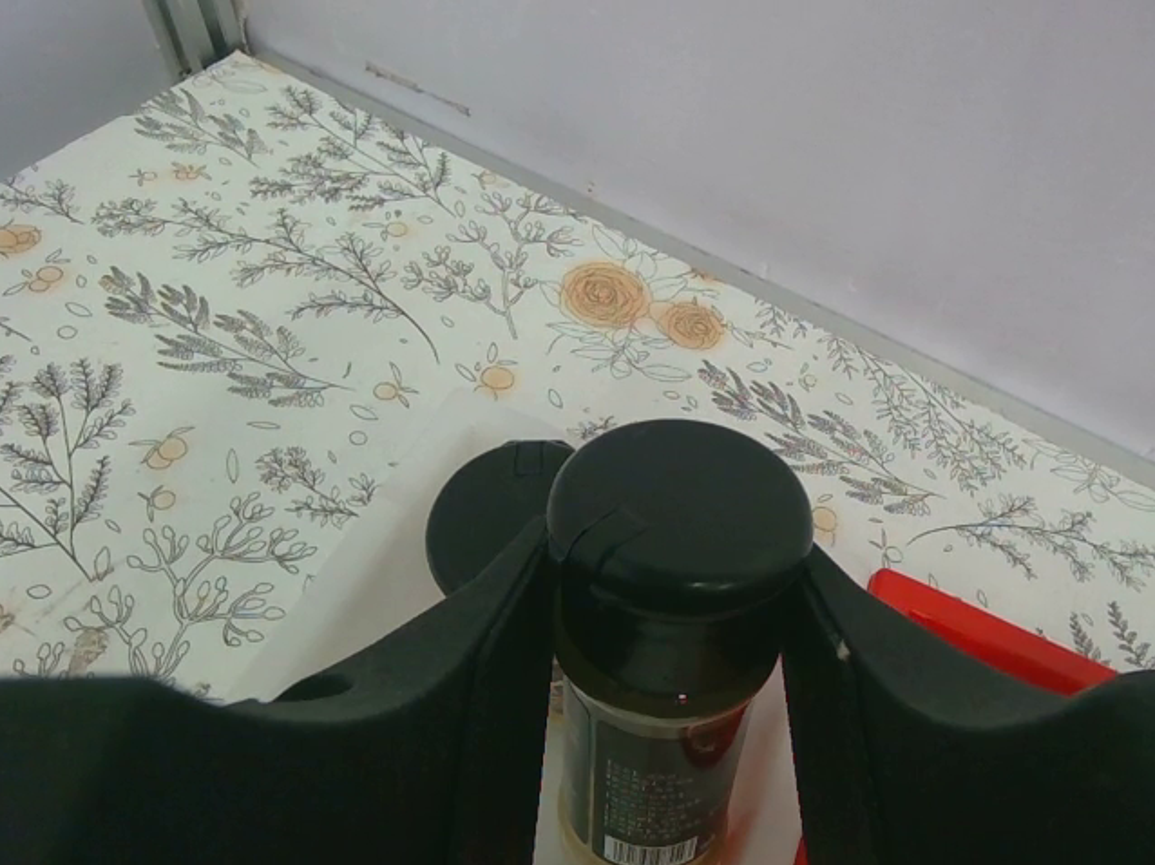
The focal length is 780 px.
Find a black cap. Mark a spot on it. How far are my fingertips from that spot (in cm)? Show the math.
Where the fingertips would meet: pixel (673, 540), depth ≈ 14.9 cm
Black cap: pixel (677, 505), depth ≈ 11.3 cm
Forward = object depth - fingertip depth = 11.3 - 14.9 = -3.6 cm
Right of the fingertips ≈ 0.1 cm
Down from the fingertips ≈ -0.9 cm
Total distance = √(forward² + right² + down²) = √((-3.6)² + 0.1² + (-0.9)²) = 3.7 cm
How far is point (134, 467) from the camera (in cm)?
26.2
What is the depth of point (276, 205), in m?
0.338
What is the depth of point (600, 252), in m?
0.358
